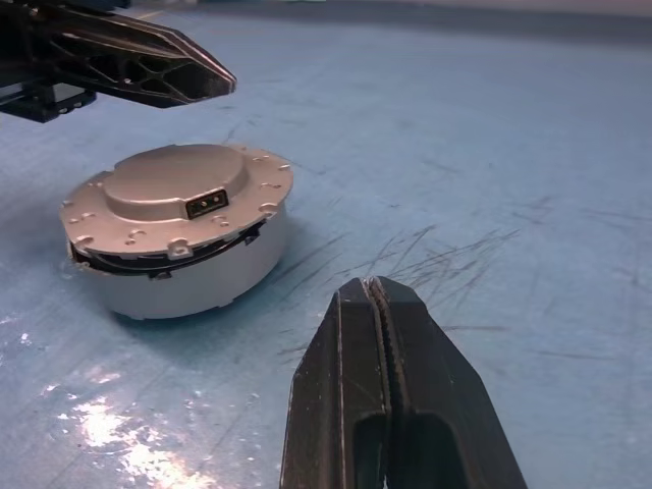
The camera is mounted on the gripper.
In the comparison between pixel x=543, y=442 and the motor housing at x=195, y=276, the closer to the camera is pixel x=543, y=442.
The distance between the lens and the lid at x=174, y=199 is 6.0 in.
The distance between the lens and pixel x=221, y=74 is 6.3 in.
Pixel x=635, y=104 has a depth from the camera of 11.8 in.
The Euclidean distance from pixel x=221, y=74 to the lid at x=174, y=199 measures 2.1 in.
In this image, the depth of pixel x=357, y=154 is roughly 10.6 in.
